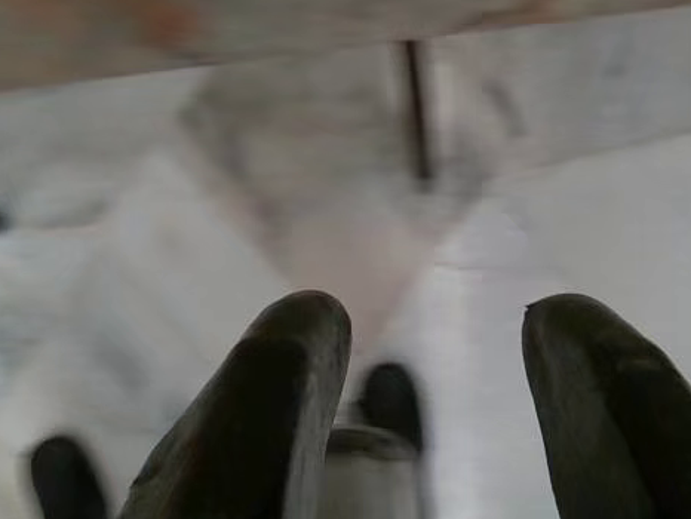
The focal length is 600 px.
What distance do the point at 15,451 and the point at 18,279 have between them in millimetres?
184

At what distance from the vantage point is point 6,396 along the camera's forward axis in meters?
0.655

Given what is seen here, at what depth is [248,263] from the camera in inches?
25.35

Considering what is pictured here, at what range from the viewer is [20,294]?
25.86 inches

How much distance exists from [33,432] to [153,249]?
0.764ft

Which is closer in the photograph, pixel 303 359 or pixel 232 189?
pixel 303 359

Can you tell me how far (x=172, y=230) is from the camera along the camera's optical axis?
65.2cm

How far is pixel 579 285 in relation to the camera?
618 mm

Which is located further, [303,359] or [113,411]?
[113,411]

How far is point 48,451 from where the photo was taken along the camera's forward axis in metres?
0.640

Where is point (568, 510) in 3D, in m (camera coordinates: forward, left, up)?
(0.077, -0.030, -0.034)

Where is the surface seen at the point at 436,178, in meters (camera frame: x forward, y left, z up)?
(0.634, -0.097, 0.085)

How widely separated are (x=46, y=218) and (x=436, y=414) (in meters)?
0.464

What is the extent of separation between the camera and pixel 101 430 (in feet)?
2.131

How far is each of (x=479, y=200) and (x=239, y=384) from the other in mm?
588

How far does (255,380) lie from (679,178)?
26.29 inches

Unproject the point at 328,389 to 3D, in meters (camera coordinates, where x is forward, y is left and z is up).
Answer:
(0.083, 0.002, -0.018)

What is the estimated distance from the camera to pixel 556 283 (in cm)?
61.9

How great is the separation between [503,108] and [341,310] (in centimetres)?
58.3

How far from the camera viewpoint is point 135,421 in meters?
0.647
